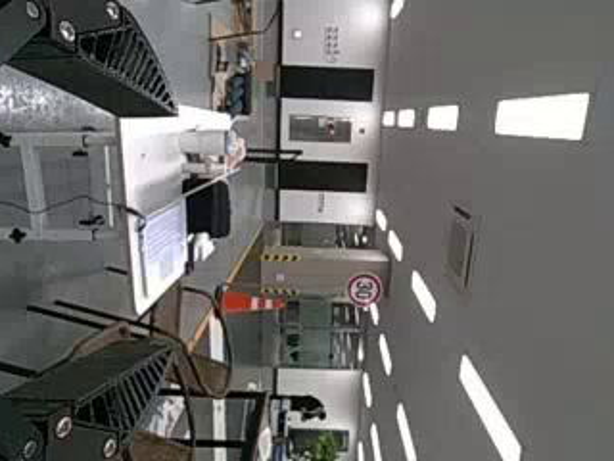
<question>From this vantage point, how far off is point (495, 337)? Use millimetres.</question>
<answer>Depth: 3342 mm.</answer>
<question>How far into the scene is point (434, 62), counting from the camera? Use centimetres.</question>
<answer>Somewhere near 537.2 cm.</answer>
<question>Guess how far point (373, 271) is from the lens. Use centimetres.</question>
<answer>I'd say 792.0 cm.</answer>
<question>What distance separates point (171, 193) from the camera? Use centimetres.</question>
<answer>Estimated at 142.4 cm.</answer>
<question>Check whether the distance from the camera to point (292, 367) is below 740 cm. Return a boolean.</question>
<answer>False</answer>
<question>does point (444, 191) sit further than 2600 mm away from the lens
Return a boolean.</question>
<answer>True</answer>
